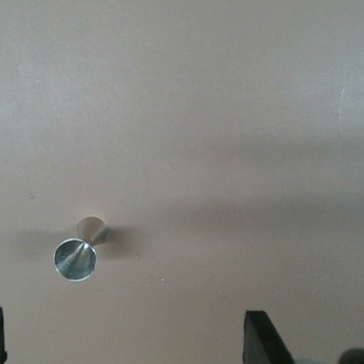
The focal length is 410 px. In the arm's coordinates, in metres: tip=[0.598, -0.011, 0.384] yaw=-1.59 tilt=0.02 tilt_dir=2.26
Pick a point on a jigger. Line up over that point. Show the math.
Jigger: at (78, 251)
Spot straight below the gripper: (146, 193)
Gap right in the image ≈ -0.080 m
Gap up in the image ≈ -0.058 m
Image right, in the arm's axes = (cos(yaw), sin(yaw)) = (cos(-1.59), sin(-1.59)) = (-0.019, -1.000)
Image up, in the arm's axes = (-sin(yaw), cos(yaw)) = (1.000, -0.019)
Move = gap right × image right + gap up × image up = -0.080 × (-0.019, -1.000) + (-0.058) × (1.000, -0.019) = (-0.056, 0.081) m
Goal = tip + move = (0.598, -0.011) + (-0.056, 0.081) = (0.542, 0.070) m
Distance to move = √((-0.056)² + 0.081²) = 0.098 m
Lined up to begin with (within 0.02 m)? 0.098 ≥ 0.02, so no
